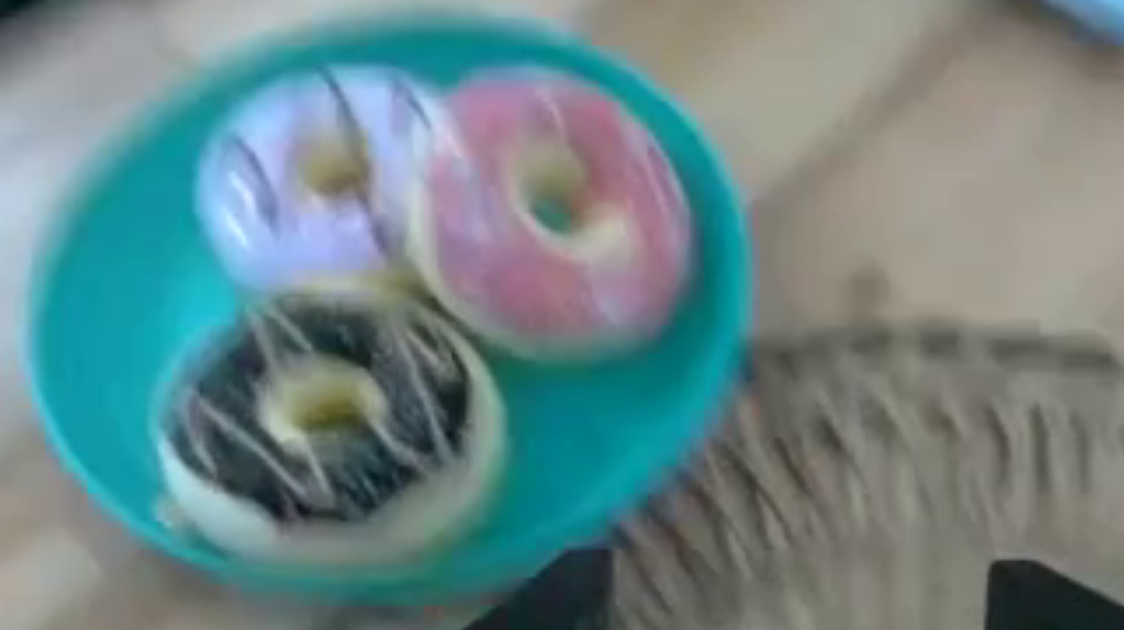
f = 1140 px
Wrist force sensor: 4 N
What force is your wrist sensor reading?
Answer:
My wrist force sensor reads 4 N.
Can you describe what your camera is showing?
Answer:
A blurry view shows three donuts with pink, pale purple and dark tops on a teal plate, with a fringed, greyish-brown area beside it and dark gripper tips at the bottom edge.
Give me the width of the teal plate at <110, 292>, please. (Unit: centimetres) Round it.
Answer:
20
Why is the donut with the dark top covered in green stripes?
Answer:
The stripes on the dark-topped donut are actually whitish, not green.
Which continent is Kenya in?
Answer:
Kenya is in Africa.
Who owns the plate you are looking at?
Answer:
I can't tell from a photo.
